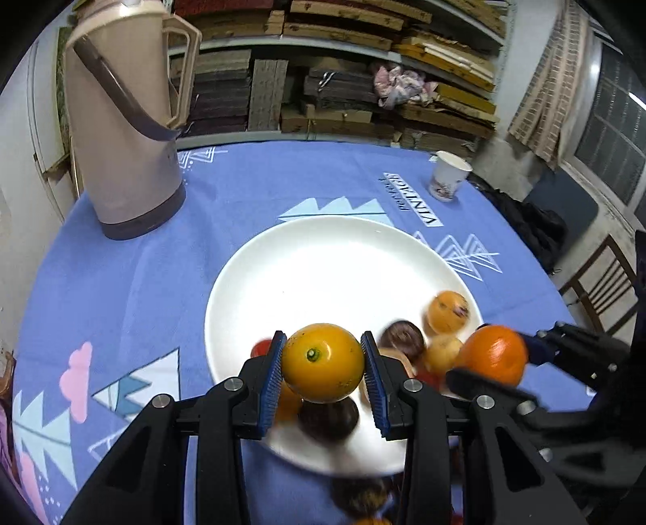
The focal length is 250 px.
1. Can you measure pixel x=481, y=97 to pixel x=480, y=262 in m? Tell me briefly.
distance from pixel x=481, y=97 to pixel x=480, y=262 is roughly 1.533 meters
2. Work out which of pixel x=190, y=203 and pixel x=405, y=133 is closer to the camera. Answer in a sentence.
Between pixel x=190, y=203 and pixel x=405, y=133, the one more in the foreground is pixel x=190, y=203.
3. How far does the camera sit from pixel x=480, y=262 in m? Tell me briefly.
Looking through the camera, pixel x=480, y=262 is about 0.330 meters away.
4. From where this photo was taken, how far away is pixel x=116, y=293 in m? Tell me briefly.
In camera coordinates, pixel x=116, y=293 has a depth of 0.212 meters.
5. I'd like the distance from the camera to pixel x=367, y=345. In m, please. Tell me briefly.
The camera is separated from pixel x=367, y=345 by 0.108 meters.
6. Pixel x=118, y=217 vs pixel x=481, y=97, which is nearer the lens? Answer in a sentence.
In this photo, of pixel x=118, y=217 and pixel x=481, y=97, the one closer to the camera is pixel x=118, y=217.
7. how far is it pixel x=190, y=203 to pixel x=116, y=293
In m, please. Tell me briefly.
The Euclidean distance from pixel x=190, y=203 to pixel x=116, y=293 measures 0.178 meters.
